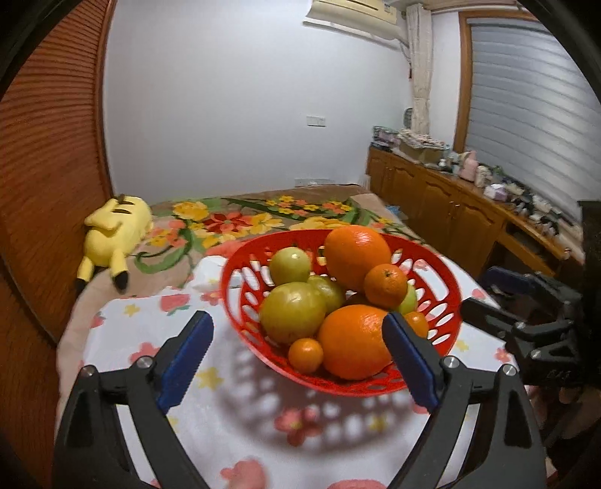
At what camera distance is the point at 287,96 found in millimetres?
1633

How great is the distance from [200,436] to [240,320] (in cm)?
12.9

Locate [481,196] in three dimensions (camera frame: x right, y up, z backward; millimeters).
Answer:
(1127, 331, -1067)

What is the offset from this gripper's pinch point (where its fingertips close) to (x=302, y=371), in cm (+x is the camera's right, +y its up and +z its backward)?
(0.4, -7.2, -5.4)

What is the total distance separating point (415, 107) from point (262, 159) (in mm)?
1495

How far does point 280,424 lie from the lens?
174 mm

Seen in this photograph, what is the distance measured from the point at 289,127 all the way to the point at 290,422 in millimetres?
2031

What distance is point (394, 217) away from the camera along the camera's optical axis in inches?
48.62

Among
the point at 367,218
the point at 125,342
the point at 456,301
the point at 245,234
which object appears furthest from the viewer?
the point at 367,218

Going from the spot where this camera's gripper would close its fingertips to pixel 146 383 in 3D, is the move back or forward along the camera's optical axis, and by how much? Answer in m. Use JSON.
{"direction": "back", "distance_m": 0.073}

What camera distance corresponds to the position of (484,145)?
125.7 centimetres

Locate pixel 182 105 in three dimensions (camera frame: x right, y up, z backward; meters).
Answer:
(-0.923, 1.146, -1.404)

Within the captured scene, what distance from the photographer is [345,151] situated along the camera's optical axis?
6.785 ft

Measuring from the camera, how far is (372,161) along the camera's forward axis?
6.831ft

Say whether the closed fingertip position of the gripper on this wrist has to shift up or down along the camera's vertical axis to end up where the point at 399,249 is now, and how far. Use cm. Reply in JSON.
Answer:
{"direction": "up", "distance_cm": 3.6}

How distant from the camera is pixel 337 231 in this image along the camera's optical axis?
0.892 feet

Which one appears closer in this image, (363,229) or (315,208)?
(363,229)

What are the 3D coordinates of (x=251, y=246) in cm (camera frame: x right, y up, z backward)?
(-5.2, 0.4, -25.4)

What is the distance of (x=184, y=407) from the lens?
17.2 cm

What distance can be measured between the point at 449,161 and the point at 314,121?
1.209m

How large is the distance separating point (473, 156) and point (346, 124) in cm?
118.0

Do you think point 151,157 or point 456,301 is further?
point 151,157

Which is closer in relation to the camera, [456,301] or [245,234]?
[456,301]

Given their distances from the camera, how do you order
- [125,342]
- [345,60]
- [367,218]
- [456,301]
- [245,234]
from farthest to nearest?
1. [345,60]
2. [367,218]
3. [245,234]
4. [125,342]
5. [456,301]

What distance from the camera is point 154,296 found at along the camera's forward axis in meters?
0.291

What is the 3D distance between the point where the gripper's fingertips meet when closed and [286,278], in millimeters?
110

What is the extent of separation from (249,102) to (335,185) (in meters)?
1.006
